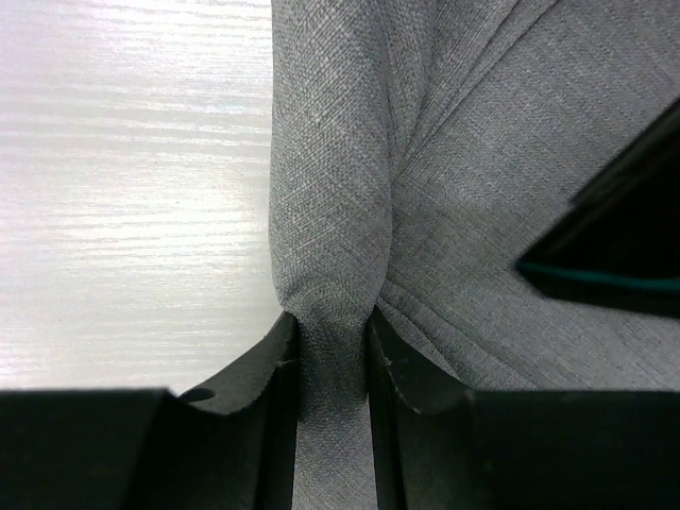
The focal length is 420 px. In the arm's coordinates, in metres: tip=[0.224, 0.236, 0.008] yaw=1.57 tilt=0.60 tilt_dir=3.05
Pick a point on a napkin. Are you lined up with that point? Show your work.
Napkin: at (338, 214)
Spot straight below the gripper: (332, 314)
Offset right in the picture ≈ 0.001 m
Offset up in the picture ≈ 0.039 m
Picture right, in the arm's axes = (cos(yaw), sin(yaw)) = (cos(1.57), sin(1.57)) = (0.001, 1.000)
Picture up, in the arm's axes = (-sin(yaw), cos(yaw)) = (-1.000, 0.001)
Move = offset right × picture right + offset up × picture up = 0.001 × (0.001, 1.000) + 0.039 × (-1.000, 0.001) = (-0.039, 0.001) m
New position = tip + move = (0.224, 0.236) + (-0.039, 0.001) = (0.185, 0.237) m
Distance to move = √((-0.039)² + 0.001²) = 0.039 m
Lined up (within 0.02 m)? 0.039 ≥ 0.02, so no
